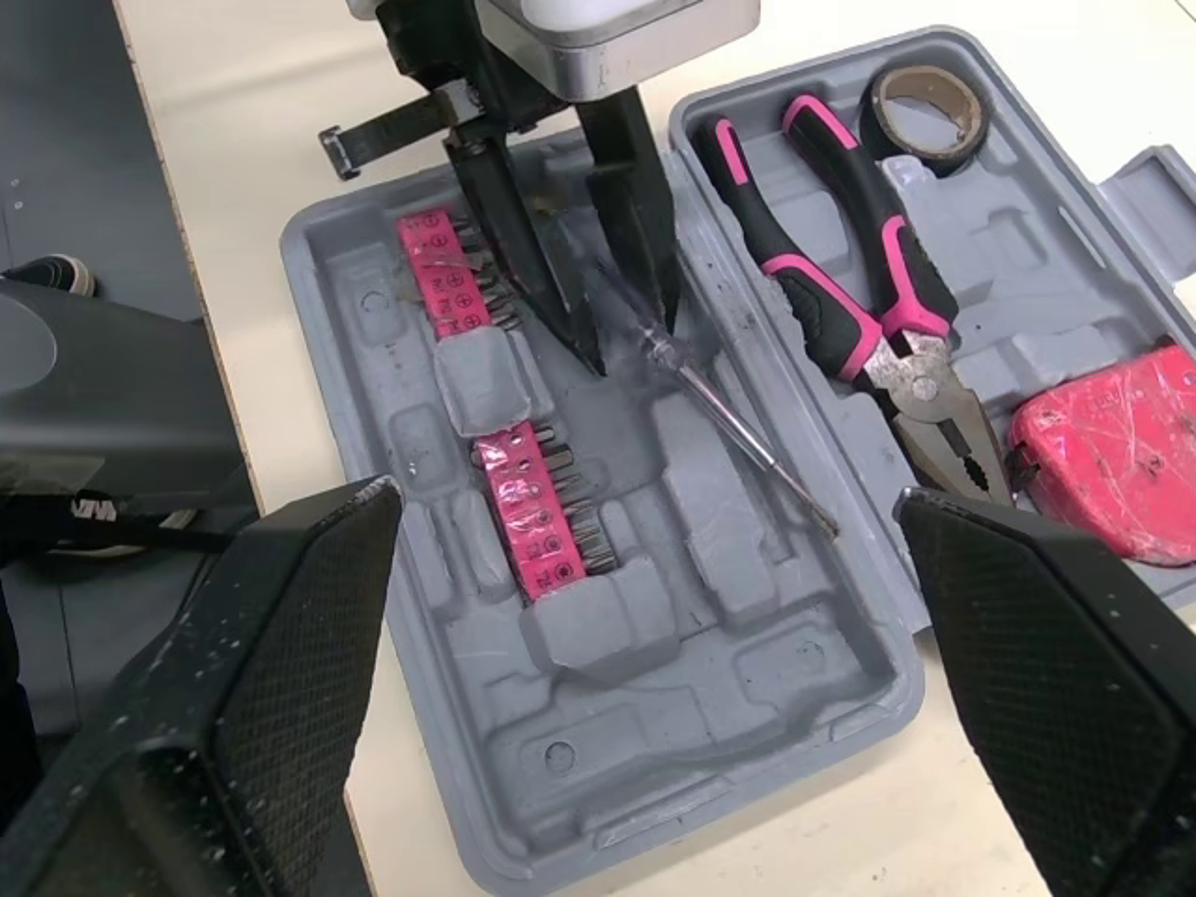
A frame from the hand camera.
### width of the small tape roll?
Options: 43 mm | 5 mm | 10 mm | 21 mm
43 mm

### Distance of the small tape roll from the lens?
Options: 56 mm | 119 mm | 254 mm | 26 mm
254 mm

